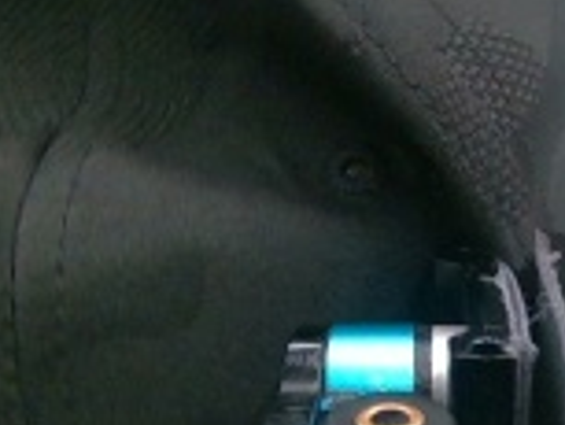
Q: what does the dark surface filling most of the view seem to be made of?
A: Fabric, by the look of it
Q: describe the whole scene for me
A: A dark, dimly lit surface with seam-like lines and a small round eyelet-like detail fills most of the view. A grey textured patch with a mesh-like pattern is at the upper right. At the bottom right there is some hardware with a shiny cyan cylinder, a copper-coloured ring and black parts.
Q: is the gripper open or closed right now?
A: Can't tell from this view
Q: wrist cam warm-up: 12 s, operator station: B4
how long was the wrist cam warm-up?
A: 12 s
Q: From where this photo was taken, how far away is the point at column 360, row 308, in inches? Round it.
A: 5 inches
